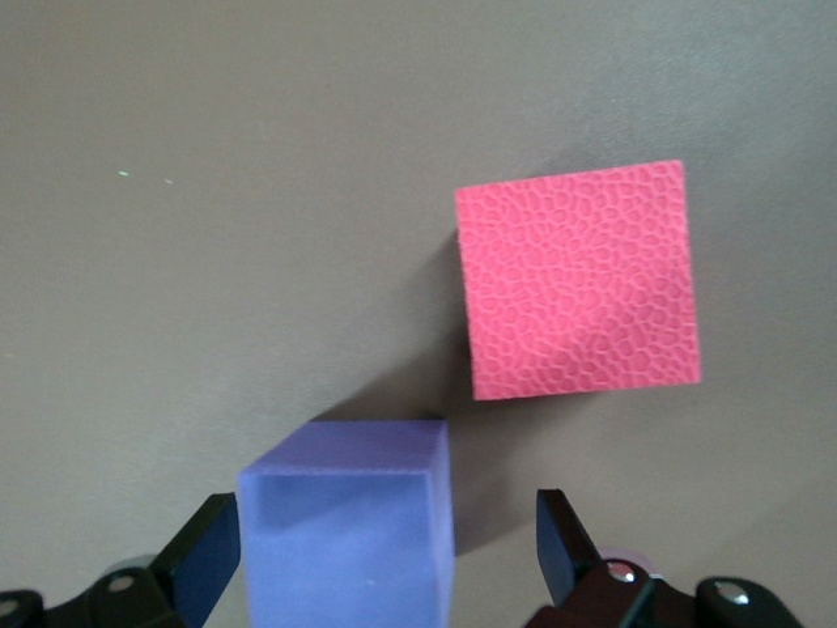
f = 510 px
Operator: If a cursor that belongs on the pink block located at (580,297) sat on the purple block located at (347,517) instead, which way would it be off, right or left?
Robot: left
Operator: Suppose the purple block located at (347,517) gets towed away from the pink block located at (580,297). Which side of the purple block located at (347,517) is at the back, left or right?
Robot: right
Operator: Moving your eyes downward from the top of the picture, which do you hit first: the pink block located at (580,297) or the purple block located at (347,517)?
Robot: the pink block
